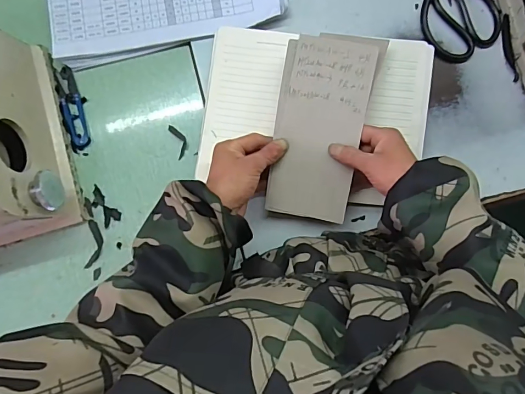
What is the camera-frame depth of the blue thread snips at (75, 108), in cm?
51.8
